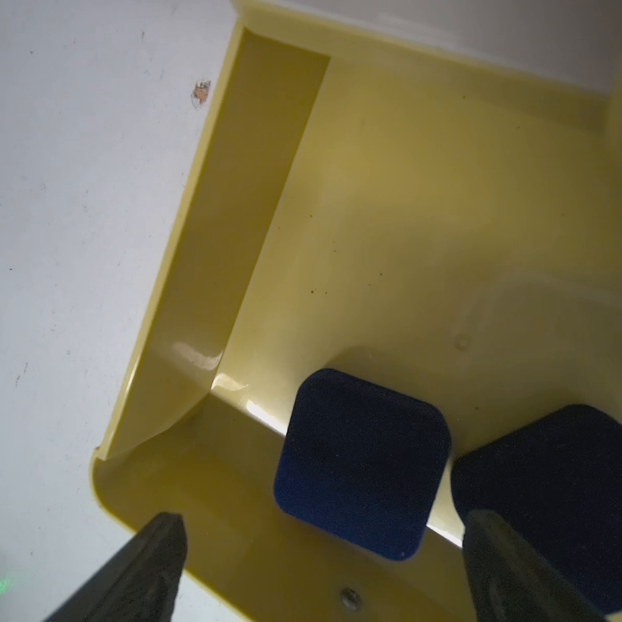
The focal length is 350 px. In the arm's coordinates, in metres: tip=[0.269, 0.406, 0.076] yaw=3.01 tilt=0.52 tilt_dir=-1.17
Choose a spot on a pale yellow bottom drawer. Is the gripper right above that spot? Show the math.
Pale yellow bottom drawer: at (254, 214)
Where the gripper would land: (345, 467)
Offset right in the image ≈ -0.038 m
Offset up in the image ≈ 0.092 m
Image right, in the arm's axes = (cos(yaw), sin(yaw)) = (cos(3.01), sin(3.01)) = (-0.991, 0.131)
Image up, in the arm's axes = (-sin(yaw), cos(yaw)) = (-0.131, -0.991)
Move = offset right × image right + offset up × image up = -0.038 × (-0.991, 0.131) + 0.092 × (-0.131, -0.991) = (0.026, -0.096) m
Target = tip + move = (0.269, 0.406) + (0.026, -0.096) = (0.295, 0.310) m
Distance to move = √(0.026² + (-0.096)²) = 0.099 m
Lined up (within 0.02 m)? 0.099 ≥ 0.02, so no
